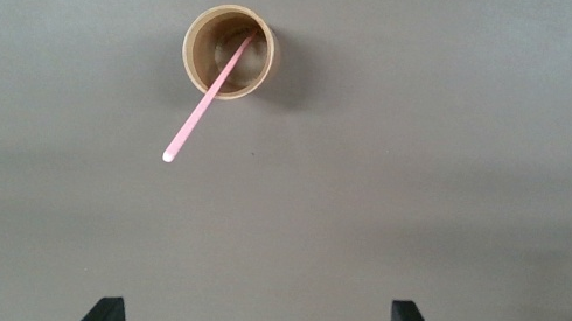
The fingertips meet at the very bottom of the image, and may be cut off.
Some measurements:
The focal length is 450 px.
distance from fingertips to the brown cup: 33.4 centimetres.
